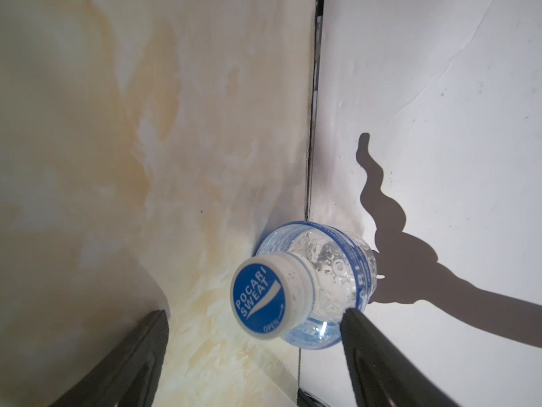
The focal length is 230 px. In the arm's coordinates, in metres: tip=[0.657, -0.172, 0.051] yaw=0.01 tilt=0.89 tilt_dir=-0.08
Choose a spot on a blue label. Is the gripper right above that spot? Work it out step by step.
Blue label: pixel (258, 293)
Spot straight below the gripper: (250, 325)
Gap right in the picture ≈ 0.007 m
Gap up in the picture ≈ 0.011 m
Picture right, in the arm's axes = (cos(yaw), sin(yaw)) = (cos(0.01), sin(0.01)) = (1.000, 0.010)
Picture up, in the arm's axes = (-sin(yaw), cos(yaw)) = (-0.010, 1.000)
Move = gap right · picture right + gap up · picture up = 0.007 · (1.000, 0.010) + 0.011 · (-0.010, 1.000) = (0.007, 0.011) m
Goal = tip + move = (0.657, -0.172) + (0.007, 0.011) = (0.664, -0.161) m
Distance to move = √(0.007² + 0.011²) = 0.013 m
Lined up (within 0.02 m)? 0.013 < 0.02, so yes
